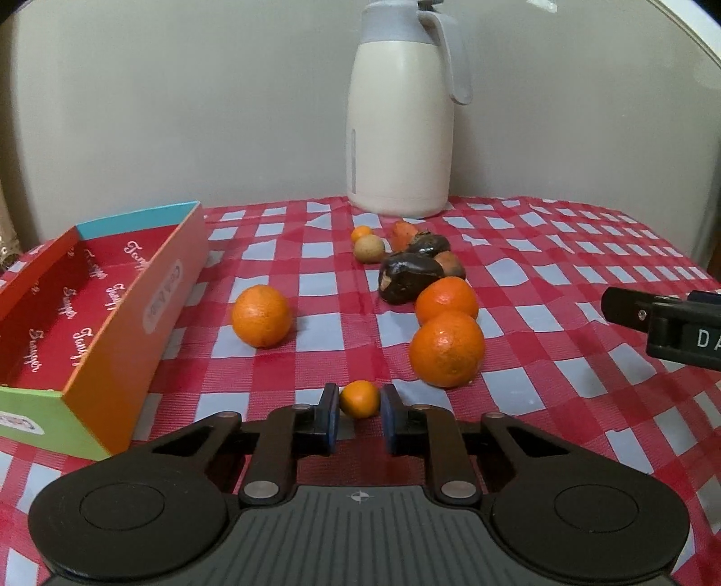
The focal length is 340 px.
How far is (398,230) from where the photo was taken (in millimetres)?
306

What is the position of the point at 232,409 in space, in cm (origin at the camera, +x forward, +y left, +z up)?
(17.1, 7.0, -5.4)

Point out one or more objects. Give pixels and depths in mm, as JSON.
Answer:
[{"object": "red checked tablecloth", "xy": [540, 360], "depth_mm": 199}, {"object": "tiny orange fruit", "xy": [359, 398], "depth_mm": 162}, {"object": "open cardboard box", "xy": [134, 342], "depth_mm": 162}, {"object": "cream thermos jug", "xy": [399, 131], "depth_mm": 323}, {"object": "big orange", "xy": [447, 348], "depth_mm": 162}, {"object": "lone orange", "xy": [261, 315], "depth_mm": 194}]

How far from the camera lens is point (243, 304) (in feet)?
0.643

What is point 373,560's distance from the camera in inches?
1.70

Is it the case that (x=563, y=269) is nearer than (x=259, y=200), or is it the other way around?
(x=563, y=269)

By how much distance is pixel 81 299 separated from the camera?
248mm

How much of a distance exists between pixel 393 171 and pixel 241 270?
0.195 m

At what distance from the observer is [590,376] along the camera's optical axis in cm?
18.4

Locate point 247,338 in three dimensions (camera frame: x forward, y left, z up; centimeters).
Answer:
(19.7, 6.8, -1.6)

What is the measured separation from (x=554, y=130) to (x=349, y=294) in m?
0.498

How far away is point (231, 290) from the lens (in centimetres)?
26.5

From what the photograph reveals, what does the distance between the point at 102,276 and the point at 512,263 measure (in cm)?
41.7

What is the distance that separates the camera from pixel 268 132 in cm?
43.2

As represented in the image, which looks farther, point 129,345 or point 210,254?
point 210,254

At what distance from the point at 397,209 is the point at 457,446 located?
334 millimetres

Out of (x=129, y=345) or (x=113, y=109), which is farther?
(x=113, y=109)

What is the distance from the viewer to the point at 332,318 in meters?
0.235
